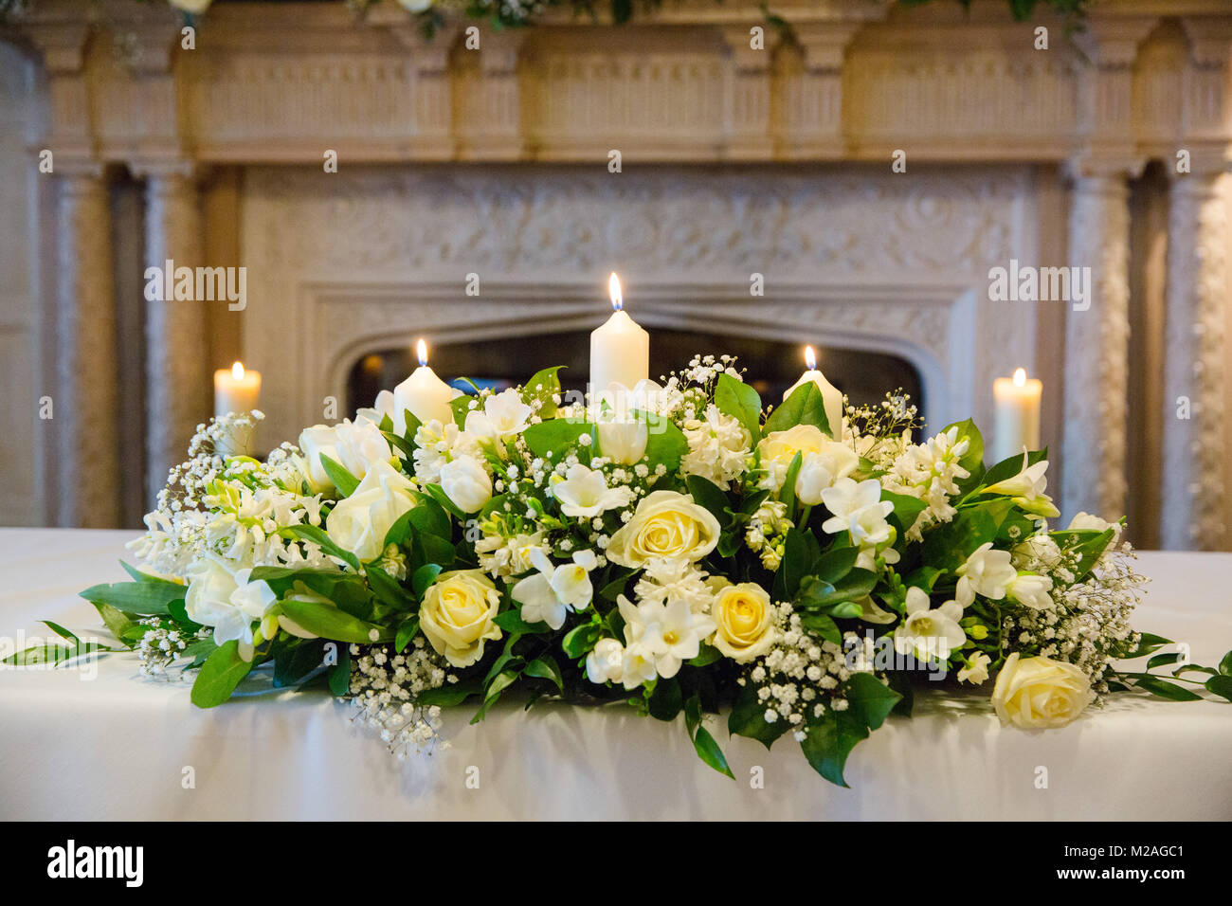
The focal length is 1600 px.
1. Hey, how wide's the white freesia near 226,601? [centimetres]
Approx. 5.7 cm.
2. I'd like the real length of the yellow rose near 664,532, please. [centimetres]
Approx. 8.1 cm.
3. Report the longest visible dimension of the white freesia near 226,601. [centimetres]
Approx. 8.4 cm.
